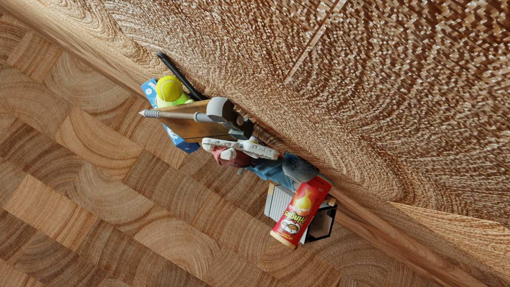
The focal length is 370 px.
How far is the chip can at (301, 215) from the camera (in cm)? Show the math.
Opposite edges: (323, 175), (281, 242)
Real span across the line of sight ≈ 22.2 cm
Span in the image = √((323 − 281)² + (242 − 175)²) = 79 px
Distance from the camera = focal length × real span ÷ span in the image = 370 × 22.2 ÷ 79 = 104.0 cm
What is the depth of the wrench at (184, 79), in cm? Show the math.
Opposite edges: (156, 52), (201, 100)
Real span across the line of sight ≈ 15.2 cm
Span in the image = √((201 − 156)² + (100 − 52)²) = 66 px
Distance from the camera = focal length × real span ÷ span in the image = 370 × 15.2 ÷ 66 = 85.2 cm
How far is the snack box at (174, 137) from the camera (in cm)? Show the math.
Opposite edges: (145, 82), (191, 152)
Real span across the line of sight ≈ 28.7 cm
Span in the image = √((191 − 145)² + (152 − 82)²) = 84 px
Distance from the camera = focal length × real span ÷ span in the image = 370 × 28.7 ÷ 84 = 126.4 cm
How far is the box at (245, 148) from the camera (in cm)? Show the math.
Opposite edges: (201, 142), (279, 152)
Real span across the line of sight ≈ 19.9 cm
Span in the image = √((279 − 201)² + (152 − 142)²) = 79 px
Distance from the camera = focal length × real span ÷ span in the image = 370 × 19.9 ÷ 79 = 93.2 cm
